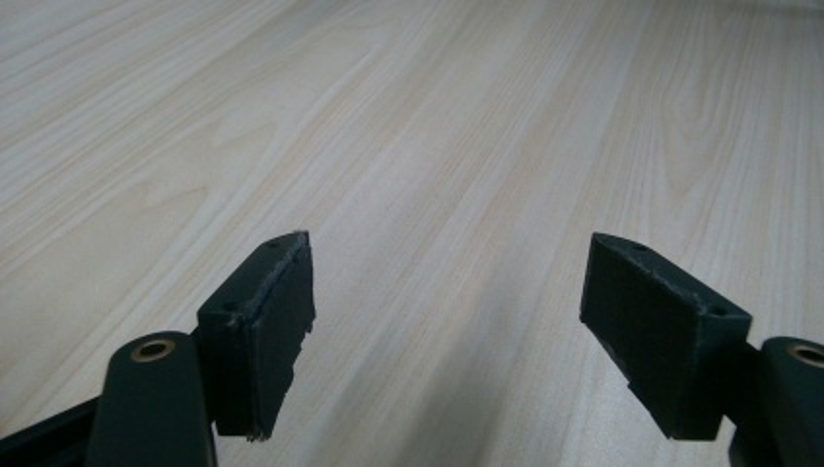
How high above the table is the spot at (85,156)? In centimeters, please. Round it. Approx. 0 cm.
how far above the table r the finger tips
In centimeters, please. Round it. Approx. 3 cm.
